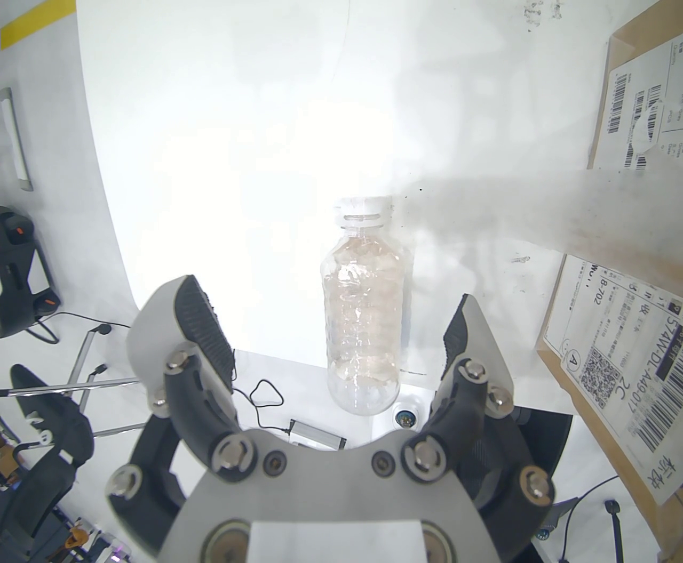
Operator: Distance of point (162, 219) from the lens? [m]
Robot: roughly 0.274 metres
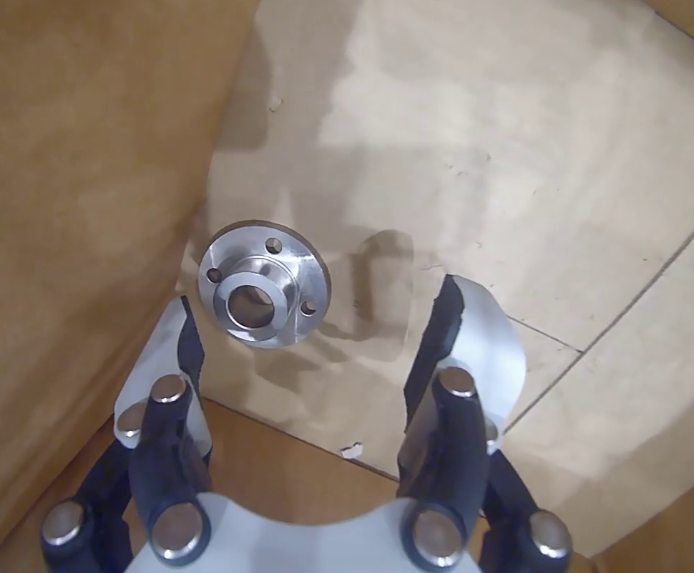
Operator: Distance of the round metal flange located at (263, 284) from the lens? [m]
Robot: roughly 0.132 metres
